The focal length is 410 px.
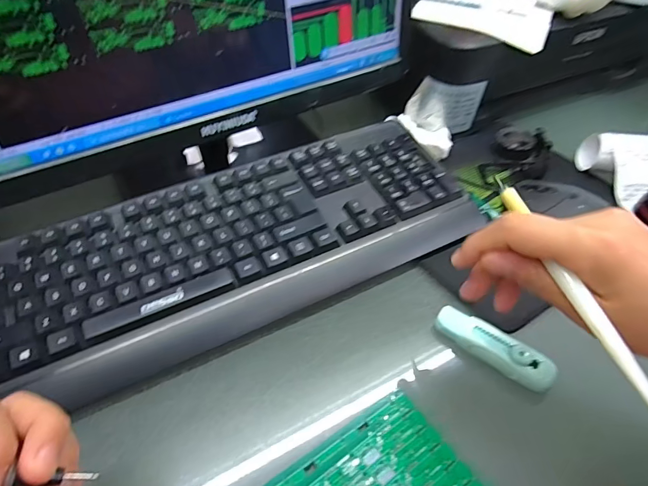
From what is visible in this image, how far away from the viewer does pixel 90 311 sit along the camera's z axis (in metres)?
0.29

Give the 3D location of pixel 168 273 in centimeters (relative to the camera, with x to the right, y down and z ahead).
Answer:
(-12.4, 2.4, 31.6)

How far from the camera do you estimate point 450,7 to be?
455mm

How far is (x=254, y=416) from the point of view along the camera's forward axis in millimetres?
283

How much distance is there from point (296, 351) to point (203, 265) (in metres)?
0.10

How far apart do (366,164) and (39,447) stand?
13.31 inches

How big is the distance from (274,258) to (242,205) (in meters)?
0.06

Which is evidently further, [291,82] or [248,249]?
[291,82]

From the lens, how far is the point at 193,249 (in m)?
0.33

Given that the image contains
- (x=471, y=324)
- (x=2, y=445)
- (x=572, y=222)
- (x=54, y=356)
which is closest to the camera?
(x=2, y=445)

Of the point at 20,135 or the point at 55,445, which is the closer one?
the point at 55,445

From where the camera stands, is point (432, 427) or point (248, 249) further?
point (248, 249)

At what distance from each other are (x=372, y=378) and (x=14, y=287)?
27.9 cm

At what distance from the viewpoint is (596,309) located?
0.20 meters

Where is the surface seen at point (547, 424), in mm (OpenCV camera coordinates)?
(158, 129, 297)

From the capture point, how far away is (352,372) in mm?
310

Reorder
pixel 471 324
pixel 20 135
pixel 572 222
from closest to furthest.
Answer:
pixel 572 222, pixel 471 324, pixel 20 135

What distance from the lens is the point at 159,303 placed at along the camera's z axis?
299 millimetres

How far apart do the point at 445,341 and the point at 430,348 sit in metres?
0.01

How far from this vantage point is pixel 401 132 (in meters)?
0.45

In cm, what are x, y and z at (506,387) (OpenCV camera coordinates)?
(13.4, 10.7, 30.7)

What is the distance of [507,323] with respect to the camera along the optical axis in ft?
1.10

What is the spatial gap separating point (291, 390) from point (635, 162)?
426 mm
